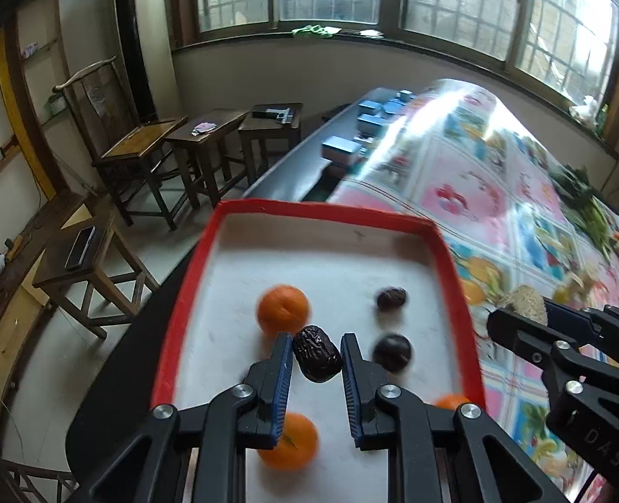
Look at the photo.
estimated depth of the red-rimmed white tray seen at (447, 255) (inches):
8.2
3D dist the spot at (298, 139) to the red-rimmed white tray seen at (447, 255) (inches):
39.2
the spot at (211, 66) depth beyond the spot at (332, 460) (inches):
44.6
depth margin the spot at (298, 139) over the spot at (445, 93) (inches):
26.5
farther from viewpoint the spot at (238, 429) vs the spot at (306, 332):
spot at (306, 332)
distance camera to the spot at (388, 126) (inches):
13.2
the spot at (332, 460) to the spot at (306, 332) dist (inches):
3.6
